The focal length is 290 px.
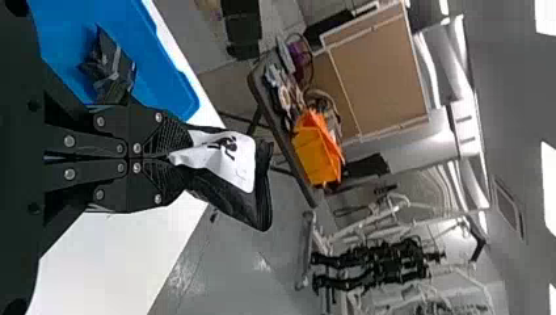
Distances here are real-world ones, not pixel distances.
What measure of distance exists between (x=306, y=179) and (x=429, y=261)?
208.2 centimetres

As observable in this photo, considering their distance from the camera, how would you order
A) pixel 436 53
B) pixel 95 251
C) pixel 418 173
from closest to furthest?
pixel 95 251 → pixel 436 53 → pixel 418 173

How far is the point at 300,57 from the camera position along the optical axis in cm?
313.9

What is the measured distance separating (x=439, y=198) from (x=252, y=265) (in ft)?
13.45

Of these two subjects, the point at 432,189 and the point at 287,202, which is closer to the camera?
the point at 287,202

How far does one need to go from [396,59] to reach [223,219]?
258.0 centimetres

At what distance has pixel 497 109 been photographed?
12.456 feet

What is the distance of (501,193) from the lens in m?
4.46

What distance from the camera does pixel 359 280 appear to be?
301.0cm

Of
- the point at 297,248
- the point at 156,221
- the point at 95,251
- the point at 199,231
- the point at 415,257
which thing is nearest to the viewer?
the point at 95,251

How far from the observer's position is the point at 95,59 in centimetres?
44.5

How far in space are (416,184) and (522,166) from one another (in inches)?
61.96

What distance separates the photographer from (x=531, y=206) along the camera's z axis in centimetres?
377.2

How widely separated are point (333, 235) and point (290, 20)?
3.55 m

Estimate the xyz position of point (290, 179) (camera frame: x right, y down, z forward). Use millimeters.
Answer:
(99, 285, 3533)

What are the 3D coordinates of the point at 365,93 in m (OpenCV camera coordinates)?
(0.998, -0.752, 3.432)

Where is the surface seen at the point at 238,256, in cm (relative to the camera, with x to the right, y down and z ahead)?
(-31.9, 72.2, 204.1)

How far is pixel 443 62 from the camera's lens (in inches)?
152.55

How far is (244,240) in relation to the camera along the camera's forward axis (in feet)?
7.17

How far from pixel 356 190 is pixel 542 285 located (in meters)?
3.01

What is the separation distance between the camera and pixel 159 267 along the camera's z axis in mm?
461

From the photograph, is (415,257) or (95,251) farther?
(415,257)
